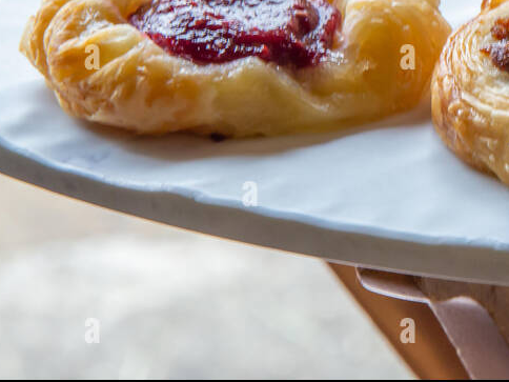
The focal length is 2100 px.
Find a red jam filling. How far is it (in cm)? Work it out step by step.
Location: (238, 21)
Edge pixels: (130, 15), (336, 28)
Apparent span = sqrt((336 - 130)^2 + (28 - 15)^2) = 206 px
Physical span ≈ 4.8 cm
Distance = focal length * physical span / apparent span = 2100 * 4.8 / 206 = 48.9 cm
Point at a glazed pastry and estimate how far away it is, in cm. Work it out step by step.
Location: (239, 23)
Edge pixels: (25, 32), (440, 15)
Apparent span = sqrt((440 - 25)^2 + (32 - 15)^2) = 415 px
Physical span ≈ 9.7 cm
Distance = focal length * physical span / apparent span = 2100 * 9.7 / 415 = 49.1 cm
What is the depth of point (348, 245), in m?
0.441
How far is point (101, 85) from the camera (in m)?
0.469
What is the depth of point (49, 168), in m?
0.465
